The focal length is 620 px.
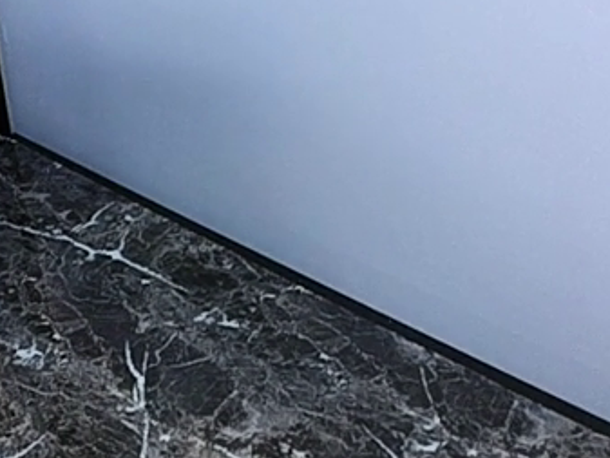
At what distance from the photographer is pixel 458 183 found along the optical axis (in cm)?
51.6

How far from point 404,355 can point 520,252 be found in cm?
14.5

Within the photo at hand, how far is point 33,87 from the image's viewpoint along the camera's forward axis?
0.795 meters

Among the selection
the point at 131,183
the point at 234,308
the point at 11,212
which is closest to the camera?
the point at 234,308

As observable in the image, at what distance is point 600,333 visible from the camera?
0.501m

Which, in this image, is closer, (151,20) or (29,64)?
(151,20)

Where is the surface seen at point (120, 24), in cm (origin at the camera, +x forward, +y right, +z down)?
(64.7, -20.3, -23.0)

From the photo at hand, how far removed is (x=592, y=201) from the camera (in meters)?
0.457

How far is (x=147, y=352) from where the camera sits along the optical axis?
21.35 inches

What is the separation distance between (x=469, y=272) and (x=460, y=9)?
0.231m

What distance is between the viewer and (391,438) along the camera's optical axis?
0.492 m

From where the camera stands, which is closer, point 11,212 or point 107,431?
point 107,431

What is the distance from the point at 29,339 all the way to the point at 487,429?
0.424 metres

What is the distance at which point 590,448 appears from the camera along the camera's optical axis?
0.492m

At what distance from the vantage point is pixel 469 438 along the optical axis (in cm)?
49.6

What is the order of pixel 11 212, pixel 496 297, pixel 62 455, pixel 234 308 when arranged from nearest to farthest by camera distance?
pixel 62 455 < pixel 496 297 < pixel 234 308 < pixel 11 212

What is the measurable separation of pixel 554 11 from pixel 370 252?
0.290 metres

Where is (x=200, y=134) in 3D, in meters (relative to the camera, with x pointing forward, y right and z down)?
(0.658, -0.113, -0.102)

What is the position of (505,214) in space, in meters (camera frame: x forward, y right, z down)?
(0.504, 0.169, -0.012)

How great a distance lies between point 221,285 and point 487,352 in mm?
274

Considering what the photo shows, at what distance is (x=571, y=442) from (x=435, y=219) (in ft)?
0.774

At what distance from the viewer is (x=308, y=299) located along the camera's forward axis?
0.621 meters
